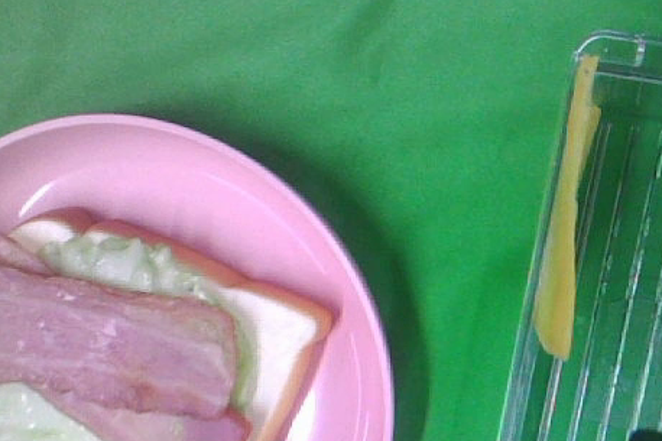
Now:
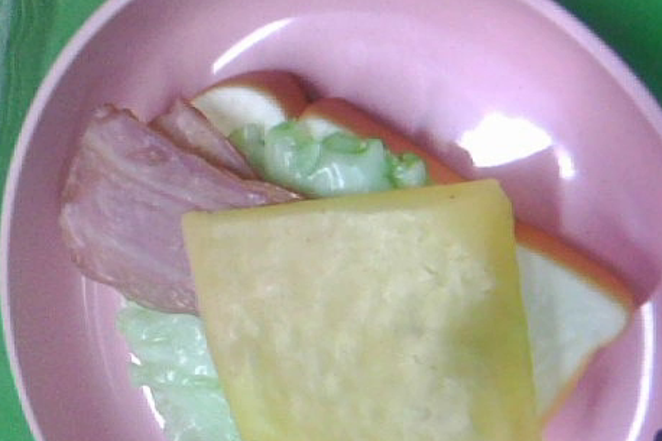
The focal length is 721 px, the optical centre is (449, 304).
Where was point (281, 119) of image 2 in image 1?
[71, 236]
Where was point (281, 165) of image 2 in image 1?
[72, 265]
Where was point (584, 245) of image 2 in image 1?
[294, 288]
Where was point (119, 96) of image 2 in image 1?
out of view
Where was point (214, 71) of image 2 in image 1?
[23, 212]
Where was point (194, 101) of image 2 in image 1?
[9, 234]
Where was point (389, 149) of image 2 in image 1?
[146, 243]
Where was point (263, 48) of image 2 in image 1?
[58, 194]
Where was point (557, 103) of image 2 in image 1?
[255, 201]
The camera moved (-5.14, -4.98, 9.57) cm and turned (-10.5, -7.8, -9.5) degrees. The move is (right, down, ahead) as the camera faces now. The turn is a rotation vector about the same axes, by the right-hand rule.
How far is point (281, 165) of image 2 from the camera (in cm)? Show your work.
Match in image 1: (72, 265)
Lens distortion: small
Corrected for the turn = (72, 265) rotated by (10.5, 7.8, 9.5) degrees = (201, 83)
Disparity in y = 83 - 165 = -82 px
Pixels from centre = 83 - 304 = -221 px
Depth = (focal length * move down - pixels from centre * move ahead) / disparity = (721 * (-4.98) - (-221) * 9.57) / (-82) = (-3590.58 - (-2114.97)) / (-82) = -1475.61 / (-82) = 18.0 cm
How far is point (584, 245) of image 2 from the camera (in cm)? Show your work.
Match in image 1: (294, 288)
Lens distortion: small
Corrected for the turn = (294, 288) rotated by (10.5, 7.8, 9.5) degrees = (408, 138)
Disparity in x = 408 - 584 = -176 px
Pixels from centre = 408 - 449 = -41 px
Depth = (focal length * move right - pixels from centre * move ahead) / disparity = (721 * (-5.14) - (-41) * 9.57) / (-176) = (-3705.94 - (-392.37)) / (-176) = -3313.57 / (-176) = 18.8 cm
